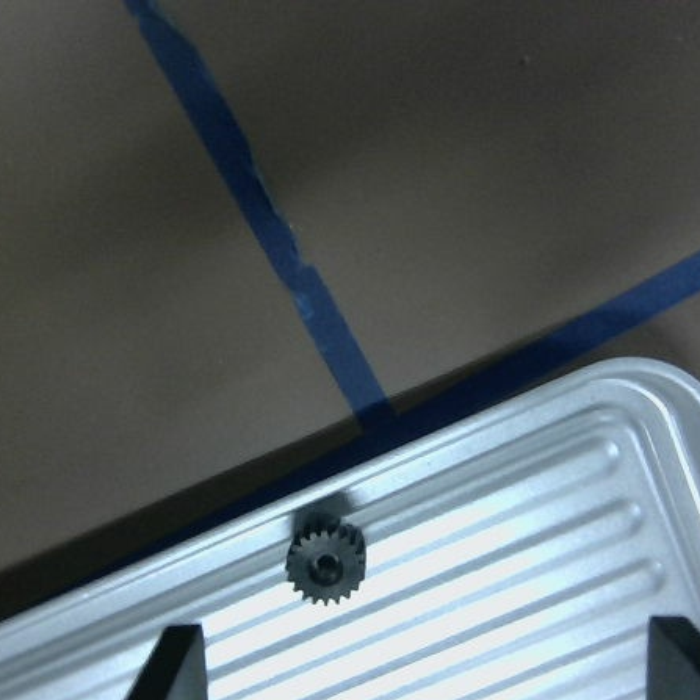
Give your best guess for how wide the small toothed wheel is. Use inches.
0.8
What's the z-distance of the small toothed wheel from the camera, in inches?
7.8
